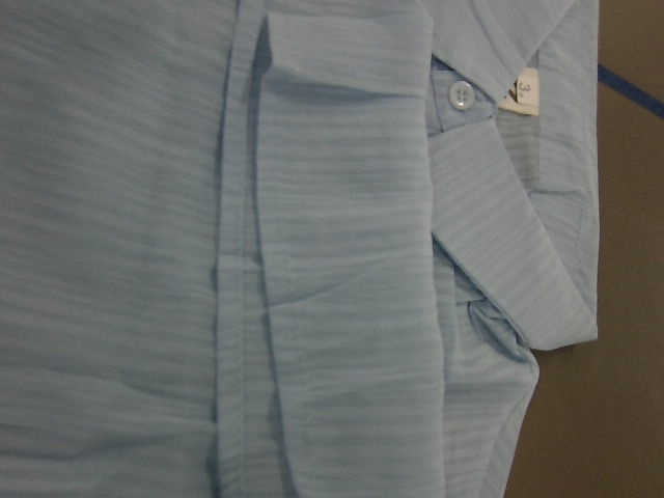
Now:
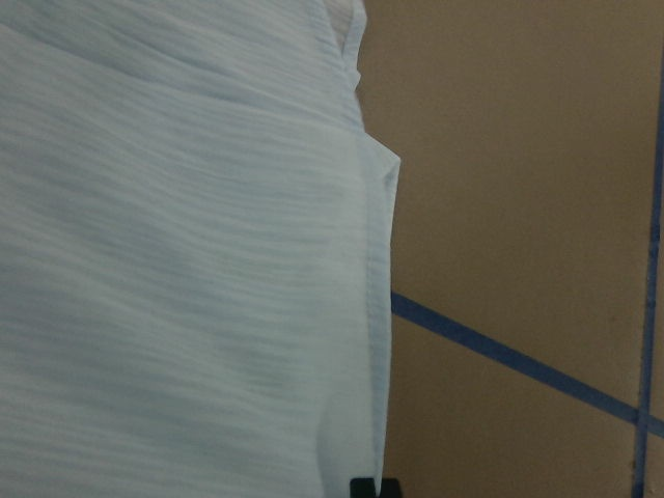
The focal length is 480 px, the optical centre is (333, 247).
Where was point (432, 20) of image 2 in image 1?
out of view
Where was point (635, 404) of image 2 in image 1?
out of view
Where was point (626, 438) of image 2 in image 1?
out of view
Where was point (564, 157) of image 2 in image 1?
out of view
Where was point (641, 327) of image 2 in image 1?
out of view
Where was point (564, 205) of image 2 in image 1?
out of view
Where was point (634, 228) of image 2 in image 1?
out of view
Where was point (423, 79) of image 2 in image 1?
out of view
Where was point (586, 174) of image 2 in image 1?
out of view
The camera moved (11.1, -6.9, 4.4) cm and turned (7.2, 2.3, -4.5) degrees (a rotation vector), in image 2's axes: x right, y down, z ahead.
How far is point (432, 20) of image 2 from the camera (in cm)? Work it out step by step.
Match in image 1: out of view, so can't triangulate
Depth ≈ 27.9 cm
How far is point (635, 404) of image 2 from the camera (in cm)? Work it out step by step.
Match in image 1: out of view, so can't triangulate
Depth ≈ 28.5 cm
